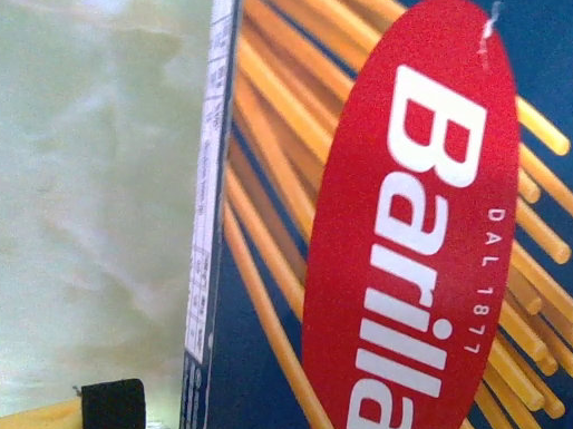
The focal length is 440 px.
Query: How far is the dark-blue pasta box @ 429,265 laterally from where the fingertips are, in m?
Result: 0.013 metres right
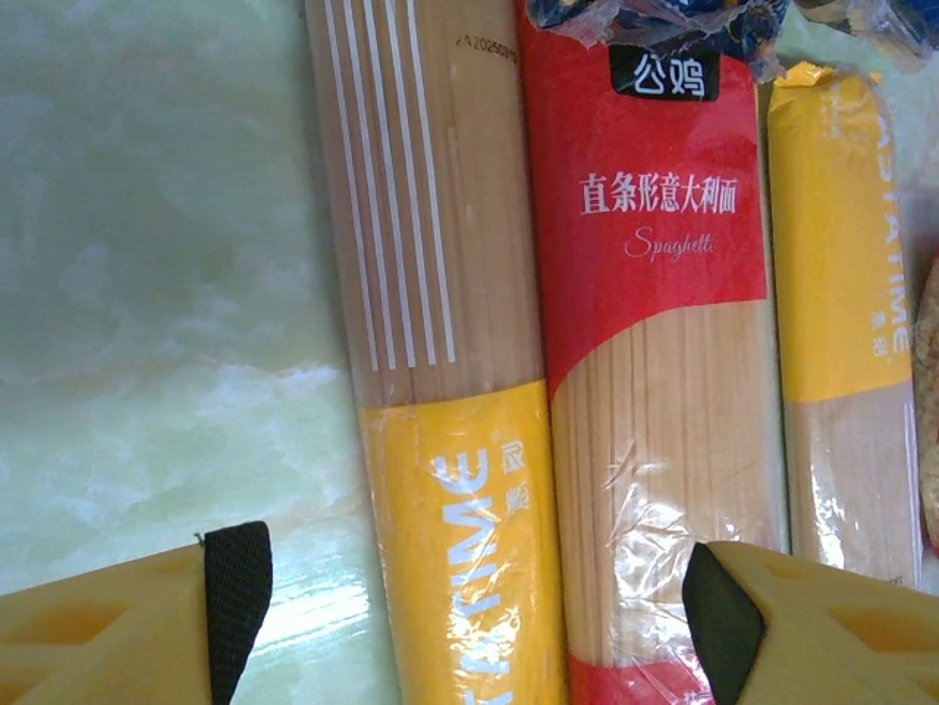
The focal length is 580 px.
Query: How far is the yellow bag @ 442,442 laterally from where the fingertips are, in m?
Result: 0.010 metres left
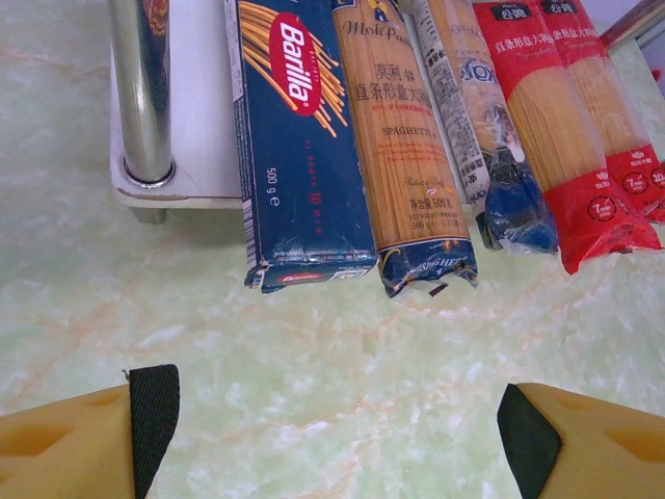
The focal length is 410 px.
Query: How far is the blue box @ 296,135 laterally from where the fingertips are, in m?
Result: 0.025 metres left
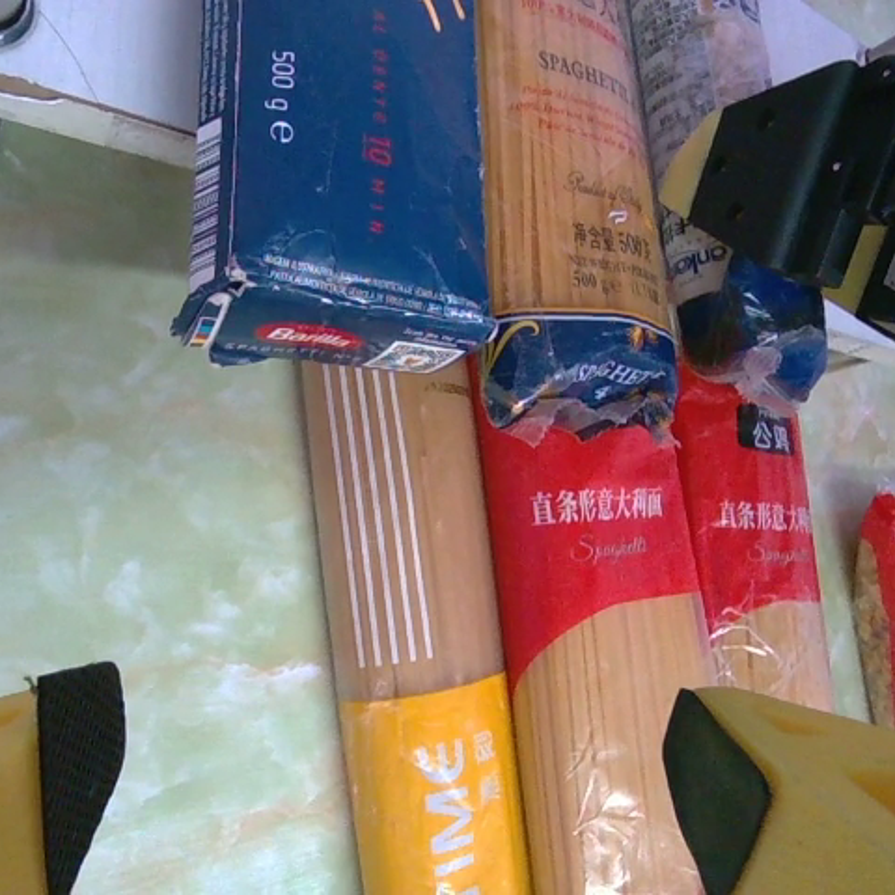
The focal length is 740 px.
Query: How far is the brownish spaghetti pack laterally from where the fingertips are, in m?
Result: 0.053 metres right
